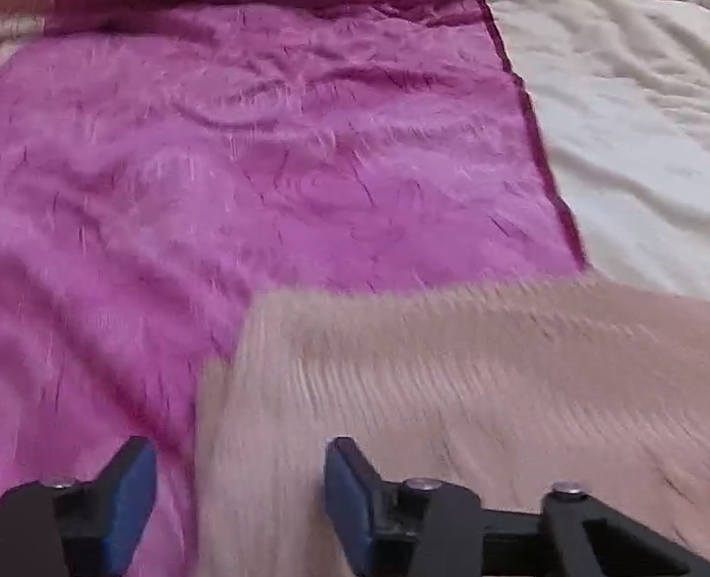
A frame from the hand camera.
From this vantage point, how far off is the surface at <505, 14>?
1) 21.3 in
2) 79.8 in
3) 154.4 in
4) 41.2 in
1
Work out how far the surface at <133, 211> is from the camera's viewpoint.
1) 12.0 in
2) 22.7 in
1
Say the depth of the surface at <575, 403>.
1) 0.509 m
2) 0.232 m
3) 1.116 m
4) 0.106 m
2
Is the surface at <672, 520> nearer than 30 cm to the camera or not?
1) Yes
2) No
1
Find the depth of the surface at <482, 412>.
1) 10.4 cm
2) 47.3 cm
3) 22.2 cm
3
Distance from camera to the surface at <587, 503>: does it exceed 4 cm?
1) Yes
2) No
1
